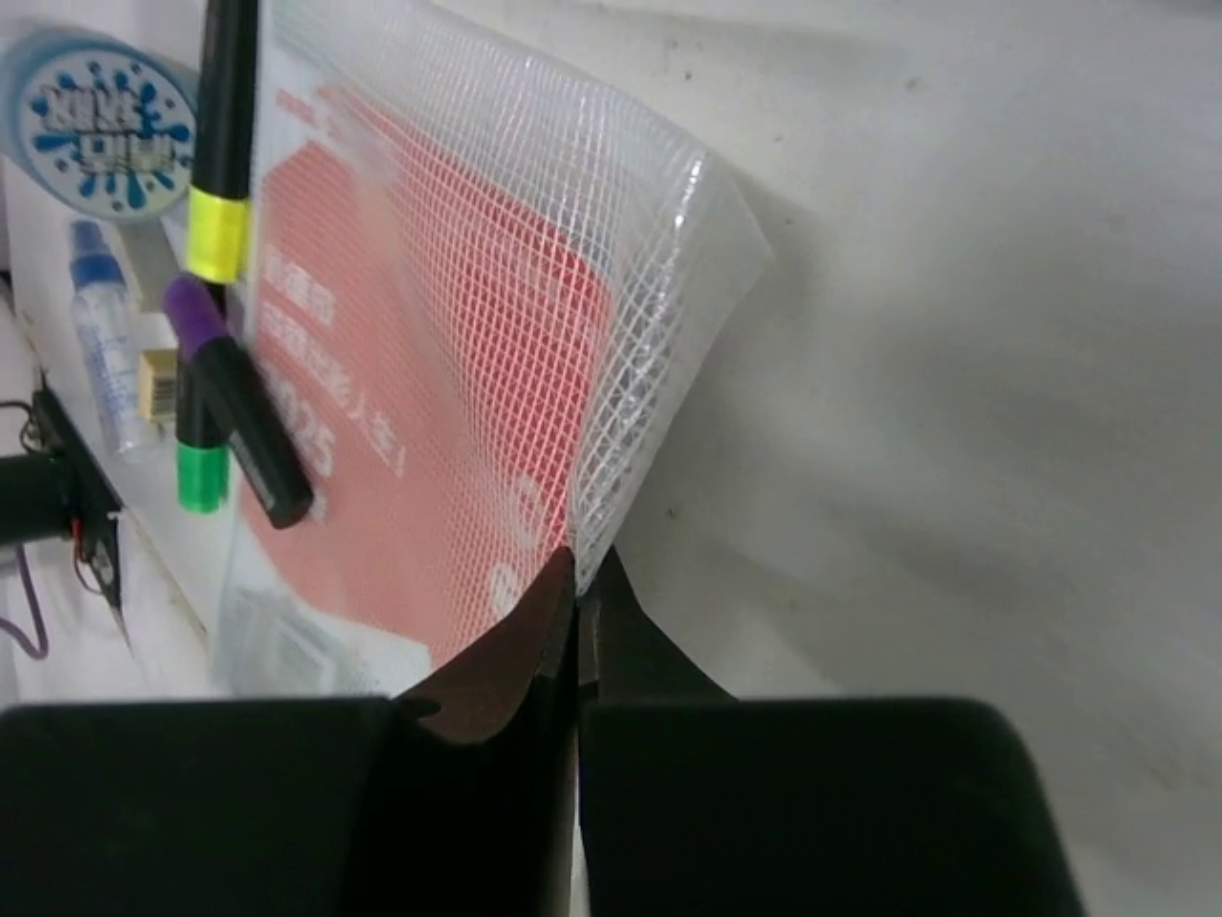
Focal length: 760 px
The distance separating the purple marker located at x=226, y=377 and the bottle located at x=104, y=304 is roughly 14.8 centimeters.
The true width of the purple marker is 2.2 centimeters.
Of the purple marker and the bottle located at x=104, y=304, nearest the camera position is the purple marker.
